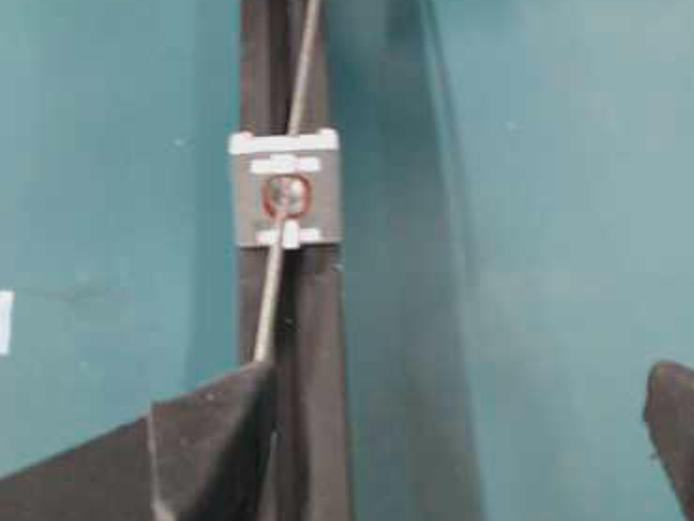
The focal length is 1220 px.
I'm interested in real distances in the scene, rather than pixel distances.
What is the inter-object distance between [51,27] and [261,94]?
98 mm

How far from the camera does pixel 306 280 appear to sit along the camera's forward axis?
0.761 ft

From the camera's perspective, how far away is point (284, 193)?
0.735ft

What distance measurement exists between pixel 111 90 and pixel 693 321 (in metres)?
0.156

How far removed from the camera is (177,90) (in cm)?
31.7

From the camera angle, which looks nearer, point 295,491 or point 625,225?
point 295,491

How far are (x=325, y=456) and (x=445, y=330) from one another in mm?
70

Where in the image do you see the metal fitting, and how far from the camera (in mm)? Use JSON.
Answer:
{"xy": [286, 188], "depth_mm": 223}

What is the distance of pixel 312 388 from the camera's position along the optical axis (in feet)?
0.706

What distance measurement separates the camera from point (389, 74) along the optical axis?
12.65 inches

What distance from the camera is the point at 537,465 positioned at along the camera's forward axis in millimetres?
248

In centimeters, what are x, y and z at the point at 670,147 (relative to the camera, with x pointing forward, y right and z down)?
(30.4, 7.9, -2.8)

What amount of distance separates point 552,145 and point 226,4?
0.099 m

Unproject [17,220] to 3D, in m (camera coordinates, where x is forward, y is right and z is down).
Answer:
(0.290, -0.078, -0.010)

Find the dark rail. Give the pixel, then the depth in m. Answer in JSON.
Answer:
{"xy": [312, 501], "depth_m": 0.202}

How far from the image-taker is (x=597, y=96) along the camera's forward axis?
12.40 inches

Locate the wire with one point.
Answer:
(302, 70)

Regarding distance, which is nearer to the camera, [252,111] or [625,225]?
[252,111]

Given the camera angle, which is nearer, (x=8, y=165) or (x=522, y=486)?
(x=522, y=486)

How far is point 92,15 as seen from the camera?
335mm
